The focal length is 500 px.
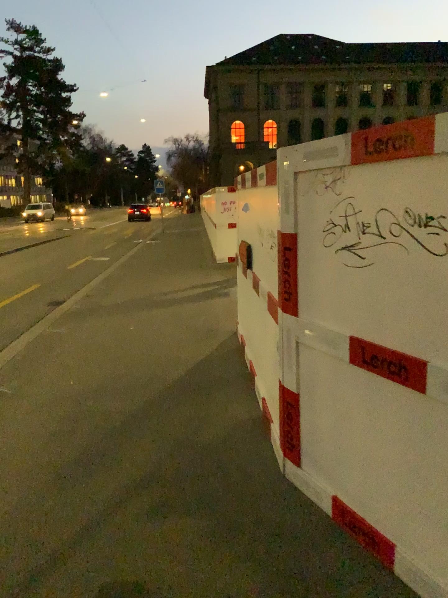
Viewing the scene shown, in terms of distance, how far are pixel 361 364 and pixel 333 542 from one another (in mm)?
1013

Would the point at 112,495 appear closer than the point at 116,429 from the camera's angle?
Yes

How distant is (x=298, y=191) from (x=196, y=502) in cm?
199

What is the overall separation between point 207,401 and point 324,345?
205 centimetres

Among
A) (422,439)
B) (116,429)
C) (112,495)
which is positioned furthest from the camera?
(116,429)

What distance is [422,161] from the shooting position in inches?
78.9

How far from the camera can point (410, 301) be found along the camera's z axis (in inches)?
85.4

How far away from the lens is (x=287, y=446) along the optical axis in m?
3.21

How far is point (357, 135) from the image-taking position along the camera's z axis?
2344 mm

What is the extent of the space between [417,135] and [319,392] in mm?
1524

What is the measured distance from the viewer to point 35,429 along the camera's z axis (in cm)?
412

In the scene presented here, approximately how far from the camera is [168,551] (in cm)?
264

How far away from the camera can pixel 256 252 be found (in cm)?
403

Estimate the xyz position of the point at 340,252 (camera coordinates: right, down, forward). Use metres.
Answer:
(0.61, -0.21, 2.57)

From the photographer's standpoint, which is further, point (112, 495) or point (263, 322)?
point (263, 322)

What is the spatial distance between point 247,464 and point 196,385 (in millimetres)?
1592

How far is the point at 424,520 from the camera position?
223 cm

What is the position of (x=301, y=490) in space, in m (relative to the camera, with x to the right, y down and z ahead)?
(0.50, 1.26, 3.16)

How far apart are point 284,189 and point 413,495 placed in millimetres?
1769

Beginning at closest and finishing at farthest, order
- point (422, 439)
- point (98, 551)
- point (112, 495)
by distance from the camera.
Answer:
point (422, 439)
point (98, 551)
point (112, 495)

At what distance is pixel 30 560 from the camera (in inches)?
103

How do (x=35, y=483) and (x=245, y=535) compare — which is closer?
(x=245, y=535)

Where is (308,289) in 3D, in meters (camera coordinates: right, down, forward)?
(0.49, -0.02, 2.88)
